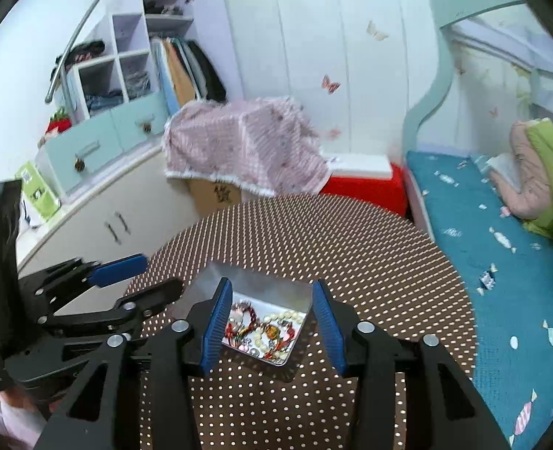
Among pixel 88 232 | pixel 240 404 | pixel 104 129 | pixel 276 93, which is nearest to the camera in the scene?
pixel 240 404

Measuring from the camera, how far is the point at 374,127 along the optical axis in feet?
4.330

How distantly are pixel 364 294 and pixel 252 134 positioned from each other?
2.773ft

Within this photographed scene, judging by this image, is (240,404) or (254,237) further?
(254,237)

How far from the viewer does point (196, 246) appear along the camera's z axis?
1.361ft

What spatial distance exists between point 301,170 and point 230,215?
0.924 metres

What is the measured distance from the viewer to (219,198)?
117.8cm

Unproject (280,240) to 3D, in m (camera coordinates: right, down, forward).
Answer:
(0.007, 0.027, 0.394)

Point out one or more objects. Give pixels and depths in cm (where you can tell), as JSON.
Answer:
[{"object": "blue sheet", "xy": [492, 245]}, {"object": "pink cloth", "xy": [243, 142], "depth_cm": 90.0}, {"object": "shiny metal tin", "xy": [257, 282], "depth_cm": 26.7}, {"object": "round brown polka-dot table", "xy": [345, 253], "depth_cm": 34.5}, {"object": "red bin", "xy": [367, 188], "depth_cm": 125.7}]

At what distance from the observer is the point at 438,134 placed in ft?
3.775

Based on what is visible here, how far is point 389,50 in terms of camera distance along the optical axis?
0.953 meters

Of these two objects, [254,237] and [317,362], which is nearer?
[317,362]

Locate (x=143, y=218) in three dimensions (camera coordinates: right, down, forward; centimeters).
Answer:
(-63.1, -3.0, 94.2)

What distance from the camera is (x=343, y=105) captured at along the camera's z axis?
1.305m

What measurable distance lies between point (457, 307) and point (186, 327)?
1.071ft

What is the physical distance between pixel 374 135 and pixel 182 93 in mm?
1243

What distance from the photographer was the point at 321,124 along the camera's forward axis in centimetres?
143.4

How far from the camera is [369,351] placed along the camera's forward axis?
62 mm
